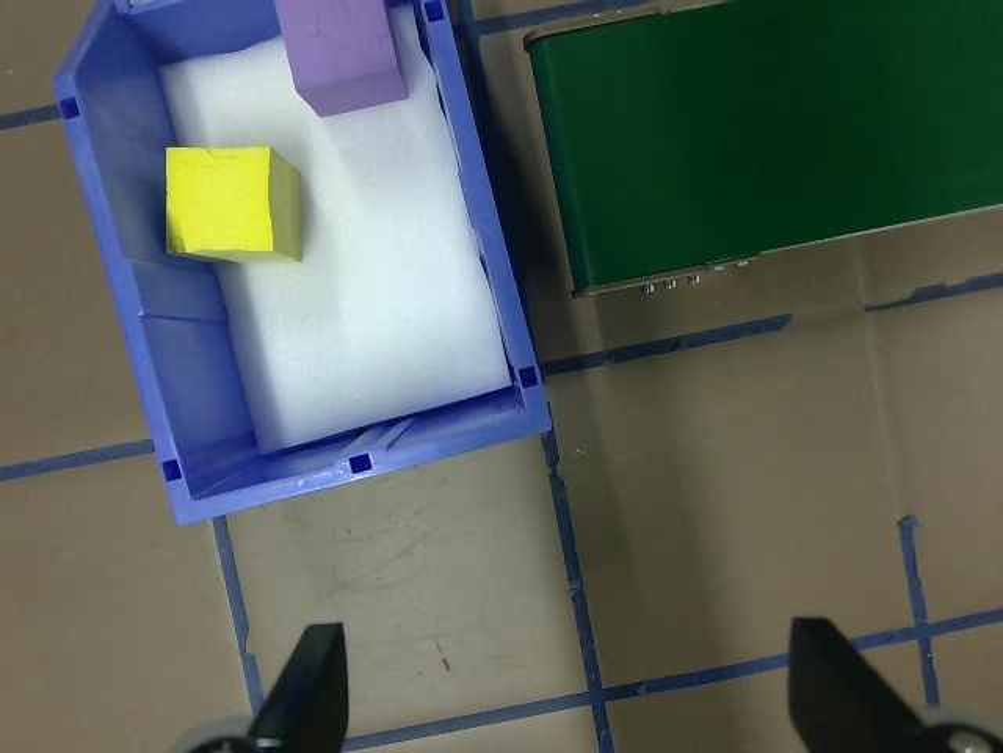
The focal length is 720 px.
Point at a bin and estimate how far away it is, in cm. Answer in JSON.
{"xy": [361, 454], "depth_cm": 36.7}
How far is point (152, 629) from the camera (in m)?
0.519
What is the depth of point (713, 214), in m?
0.428
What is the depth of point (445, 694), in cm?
52.1
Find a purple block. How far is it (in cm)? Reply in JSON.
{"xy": [339, 55], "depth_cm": 40.6}
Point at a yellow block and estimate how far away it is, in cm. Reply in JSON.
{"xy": [234, 206], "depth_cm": 40.7}
